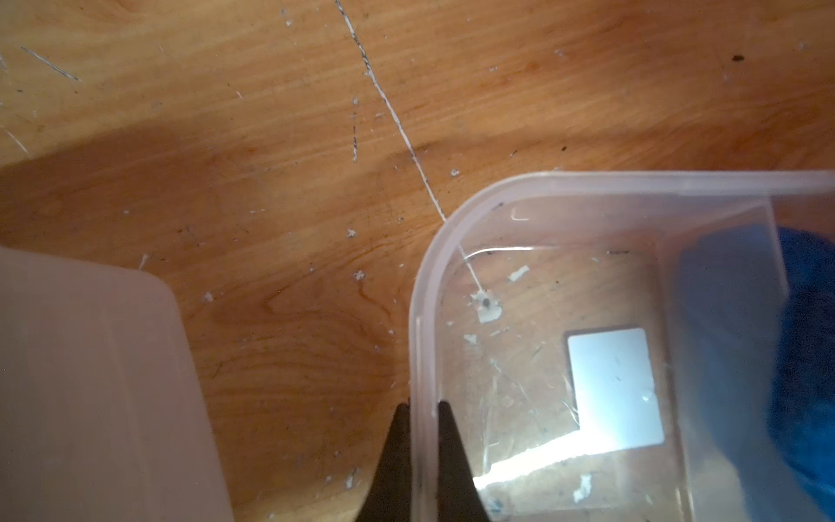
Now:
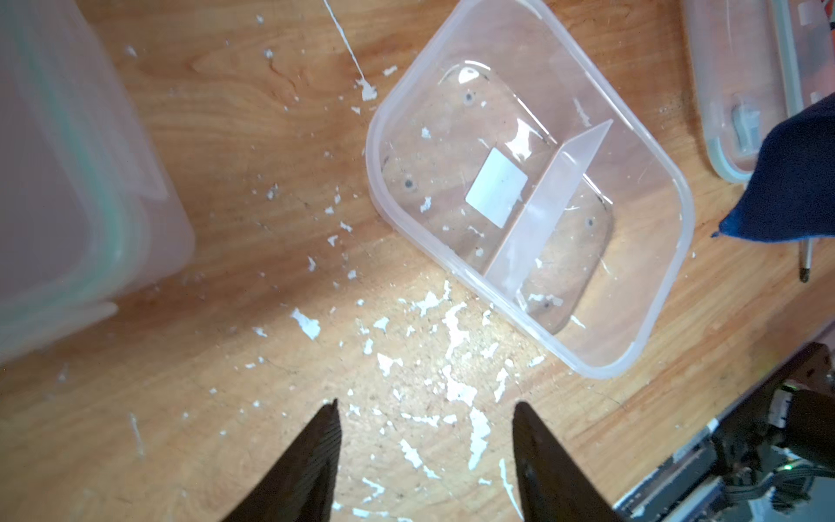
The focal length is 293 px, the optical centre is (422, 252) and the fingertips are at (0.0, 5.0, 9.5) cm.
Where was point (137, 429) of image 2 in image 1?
out of view
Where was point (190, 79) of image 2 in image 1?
[266, 323]
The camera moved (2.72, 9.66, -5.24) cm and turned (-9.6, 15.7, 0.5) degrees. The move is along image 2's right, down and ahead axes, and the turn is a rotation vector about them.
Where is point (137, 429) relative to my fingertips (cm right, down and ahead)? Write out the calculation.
Same point in image 1: out of view, so can't triangulate
Estimated depth ~ 14.8 cm
Right of the camera ~ -14.4 cm
Down from the camera ~ 8.4 cm
From the fingertips = (right, down, depth) - fingertips = (-14.4, 8.4, 14.8) - (0.0, 5.0, 9.5) = (-14.4, 3.4, 5.3) cm
Between the fingers? no
